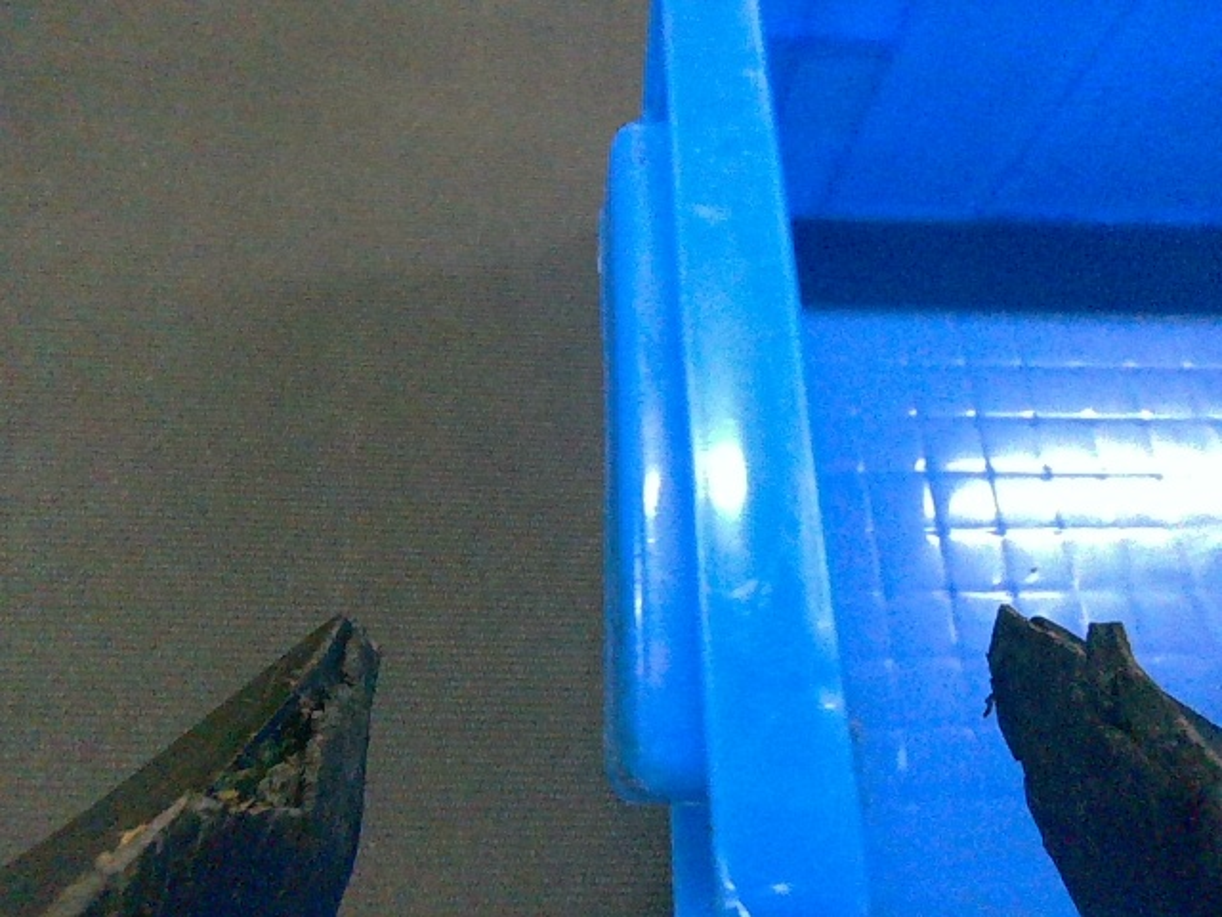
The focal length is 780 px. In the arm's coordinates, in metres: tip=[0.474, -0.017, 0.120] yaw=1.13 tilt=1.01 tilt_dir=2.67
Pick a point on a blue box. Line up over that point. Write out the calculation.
Blue box: pixel (909, 262)
Where the gripper would land: (694, 651)
Offset right in the picture ≈ 0.109 m
Offset up in the picture ≈ 0.183 m
Picture right, in the arm's axes = (cos(yaw), sin(yaw)) = (cos(1.13), sin(1.13)) = (0.427, 0.904)
Picture up, in the arm's axes = (-sin(yaw), cos(yaw)) = (-0.904, 0.427)
Move = offset right × picture right + offset up × picture up = 0.109 × (0.427, 0.904) + 0.183 × (-0.904, 0.427) = (-0.119, 0.177) m
New position = tip + move = (0.474, -0.017) + (-0.119, 0.177) = (0.355, 0.160) m
Length of the move = √((-0.119)² + 0.177²) = 0.213 m
Lined up before moving (within 0.02 m)? 0.213 ≥ 0.02, so no
